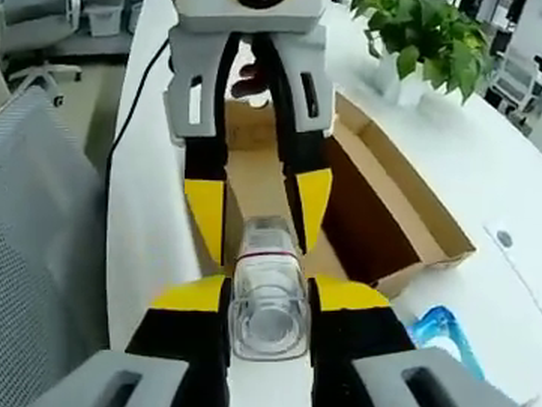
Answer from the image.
The potted plant @ (427,33) or the spot at (274,84): which one is nearer the camera?
(a) the spot at (274,84) (b) the potted plant @ (427,33)
a
Could you estimate how much farther the spot at (108,93) is from the camera than the spot at (110,239)?
(a) 89.8 inches (b) 59.5 inches
b
Is the spot at (280,244) nearer to the camera than the spot at (147,8), or the other way round?
(a) the spot at (147,8) (b) the spot at (280,244)
b
Estimate how far the potted plant @ (427,33) lies from the spot at (274,84) in the physical scene.
(a) 14.1 inches (b) 8.7 inches (c) 22.9 inches (d) 5.4 inches
c
